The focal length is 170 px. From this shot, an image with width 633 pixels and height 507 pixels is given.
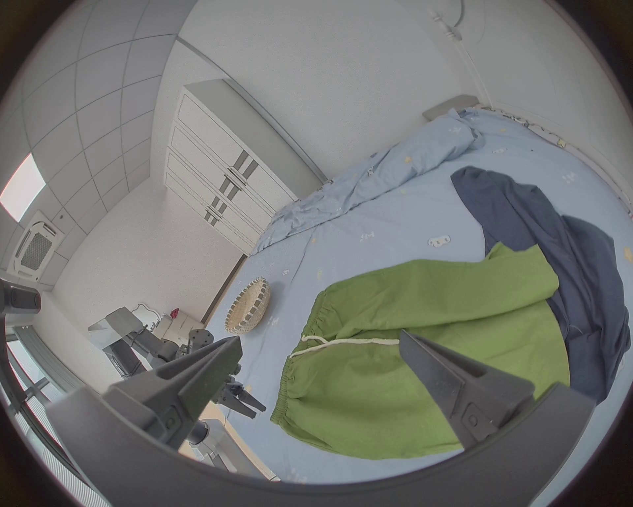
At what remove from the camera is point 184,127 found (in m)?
1.124

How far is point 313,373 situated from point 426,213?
0.474 meters

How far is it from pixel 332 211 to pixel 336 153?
1093mm

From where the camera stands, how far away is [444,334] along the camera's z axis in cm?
20.2

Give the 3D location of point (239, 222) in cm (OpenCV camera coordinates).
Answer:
(-95.4, -38.8, 201.0)

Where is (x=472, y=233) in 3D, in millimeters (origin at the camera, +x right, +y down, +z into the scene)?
(333, -44, 281)

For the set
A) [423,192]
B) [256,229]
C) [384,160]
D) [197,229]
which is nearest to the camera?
[423,192]

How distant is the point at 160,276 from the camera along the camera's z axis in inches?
90.25

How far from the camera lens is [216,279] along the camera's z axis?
297.9 centimetres

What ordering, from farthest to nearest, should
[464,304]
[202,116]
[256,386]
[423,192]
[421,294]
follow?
[202,116] > [423,192] > [256,386] > [421,294] > [464,304]

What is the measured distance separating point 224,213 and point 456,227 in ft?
7.331

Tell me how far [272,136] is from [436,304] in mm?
1821

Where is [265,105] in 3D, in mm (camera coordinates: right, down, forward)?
(-498, -1460, 1312)

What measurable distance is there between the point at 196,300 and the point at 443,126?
3.747 metres

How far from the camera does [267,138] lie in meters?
1.381

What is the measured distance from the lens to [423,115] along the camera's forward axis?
3.129 feet

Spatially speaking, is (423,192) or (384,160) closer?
(423,192)

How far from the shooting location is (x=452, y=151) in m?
0.431

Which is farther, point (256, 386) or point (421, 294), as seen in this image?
point (256, 386)

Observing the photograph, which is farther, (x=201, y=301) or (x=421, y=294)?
(x=201, y=301)

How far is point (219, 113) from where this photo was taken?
104.8 cm

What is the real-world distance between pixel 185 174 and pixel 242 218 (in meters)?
0.899

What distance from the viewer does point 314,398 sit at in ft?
0.875
